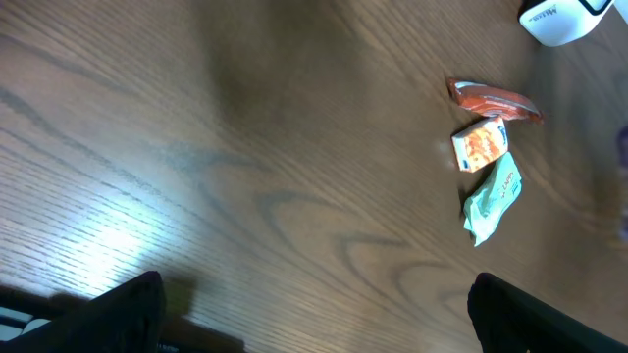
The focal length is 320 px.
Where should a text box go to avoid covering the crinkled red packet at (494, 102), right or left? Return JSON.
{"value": "left"}

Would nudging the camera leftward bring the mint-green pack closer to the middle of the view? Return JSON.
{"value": "no"}

